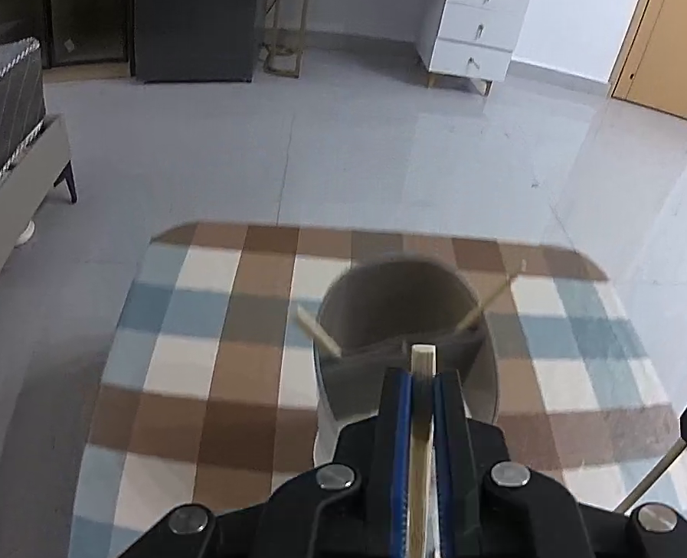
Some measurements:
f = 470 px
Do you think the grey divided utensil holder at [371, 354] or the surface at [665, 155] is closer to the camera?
the grey divided utensil holder at [371, 354]

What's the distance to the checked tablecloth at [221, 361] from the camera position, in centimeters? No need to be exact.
43 centimeters

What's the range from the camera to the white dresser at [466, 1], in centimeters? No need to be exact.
154 centimeters

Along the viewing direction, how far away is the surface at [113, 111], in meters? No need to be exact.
1.47 meters

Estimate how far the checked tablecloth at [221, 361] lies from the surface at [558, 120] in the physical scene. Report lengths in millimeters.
1938 millimeters

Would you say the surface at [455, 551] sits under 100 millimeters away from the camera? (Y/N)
Y

